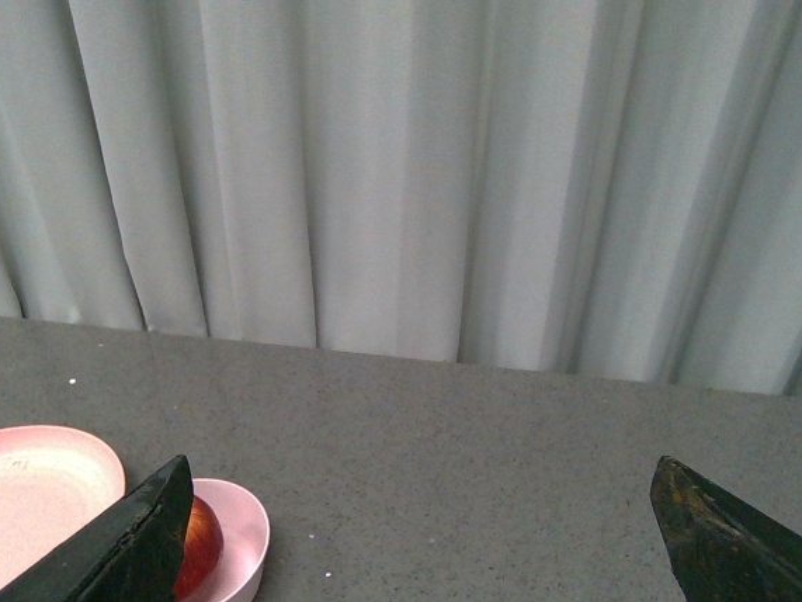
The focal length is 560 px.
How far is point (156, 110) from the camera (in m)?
0.57
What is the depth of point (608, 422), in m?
0.58
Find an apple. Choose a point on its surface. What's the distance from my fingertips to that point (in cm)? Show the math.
Where the fingertips would meet: at (409, 470), depth ~ 10.0 cm
Apple: at (204, 540), depth ~ 36.9 cm
Ahead = object depth - fingertip depth = 36.9 - 10.0 = 26.9 cm
Right of the fingertips ~ -11.5 cm
Down from the fingertips ~ 10.7 cm
Total distance = sqrt(ahead**2 + right**2 + down**2) = sqrt(26.9**2 + (-11.5)**2 + 10.7**2) = 31.2 cm
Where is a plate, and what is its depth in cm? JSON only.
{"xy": [4, 495], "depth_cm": 48.5}
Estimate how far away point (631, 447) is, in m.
0.54
